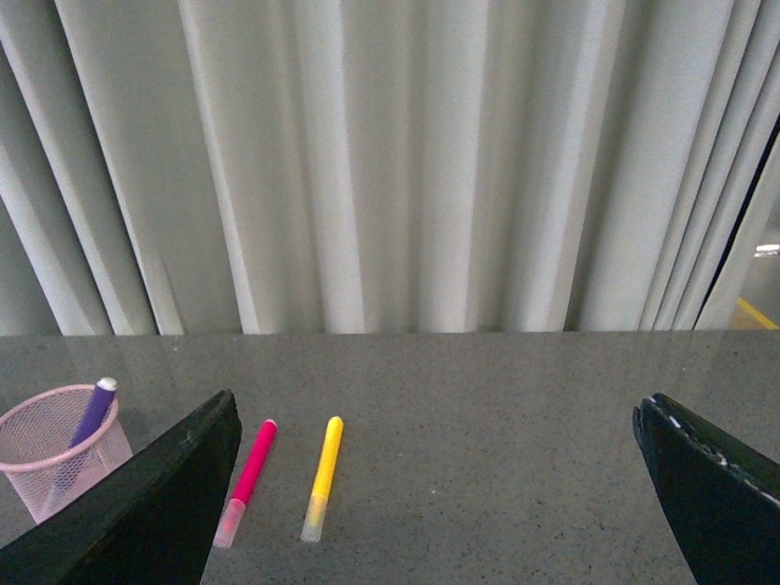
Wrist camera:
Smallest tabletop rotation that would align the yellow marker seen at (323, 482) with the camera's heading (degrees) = 5°
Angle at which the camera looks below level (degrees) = 28°
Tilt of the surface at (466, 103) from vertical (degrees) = 3°
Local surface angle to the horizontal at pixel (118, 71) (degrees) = 82°
